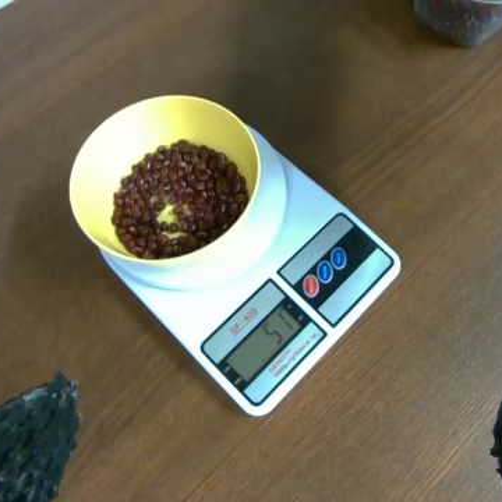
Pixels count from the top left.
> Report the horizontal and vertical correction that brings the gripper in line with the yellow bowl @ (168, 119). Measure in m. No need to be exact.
Left by 0.09 m and up by 0.02 m
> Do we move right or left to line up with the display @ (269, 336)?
Left
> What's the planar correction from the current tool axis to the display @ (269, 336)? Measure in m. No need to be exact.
Left by 0.02 m and down by 0.11 m
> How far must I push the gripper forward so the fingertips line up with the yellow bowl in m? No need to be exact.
About 0.25 m
